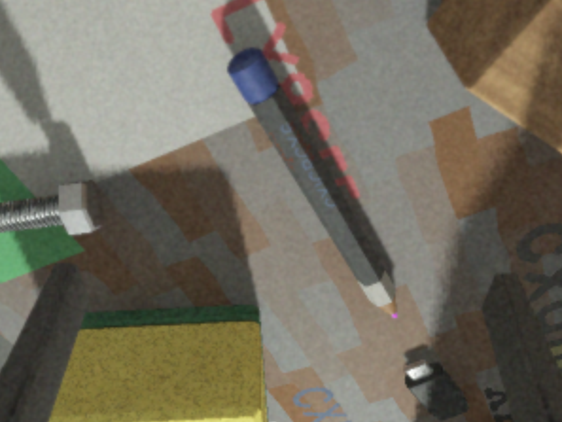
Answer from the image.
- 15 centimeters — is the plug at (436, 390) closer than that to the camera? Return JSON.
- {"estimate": false}
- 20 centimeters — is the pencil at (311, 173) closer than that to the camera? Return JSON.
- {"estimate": true}
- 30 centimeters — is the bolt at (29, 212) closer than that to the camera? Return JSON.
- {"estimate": true}
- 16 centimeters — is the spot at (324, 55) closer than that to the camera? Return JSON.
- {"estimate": true}
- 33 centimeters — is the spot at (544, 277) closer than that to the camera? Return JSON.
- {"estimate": true}
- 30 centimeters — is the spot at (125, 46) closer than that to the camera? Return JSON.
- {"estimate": true}
